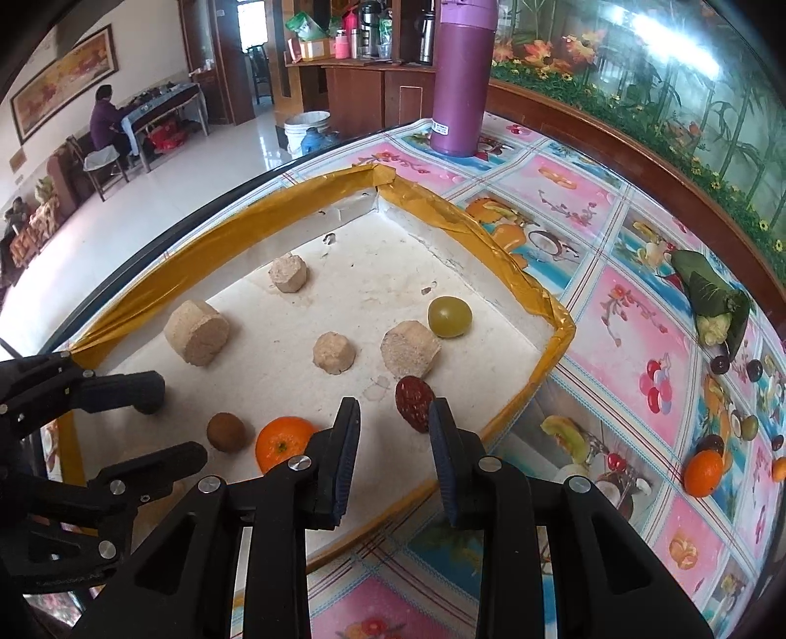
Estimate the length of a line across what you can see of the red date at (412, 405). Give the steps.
Physical size ≈ 2.3 cm
Edges: (409, 423), (418, 378)
Apparent size = √((418 − 409)² + (423 − 378)²) = 46 px
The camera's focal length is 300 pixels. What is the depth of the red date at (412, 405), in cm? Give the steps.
Distance = focal length × physical size / apparent size = 300 × 2.3 / 46 = 15.0 cm
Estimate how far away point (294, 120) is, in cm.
148.6
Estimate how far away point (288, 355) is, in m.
0.17
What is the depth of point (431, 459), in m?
0.14
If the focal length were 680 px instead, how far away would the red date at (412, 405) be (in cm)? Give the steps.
Distance = focal length × physical size / apparent size = 680 × 2.3 / 46 = 34.0 cm
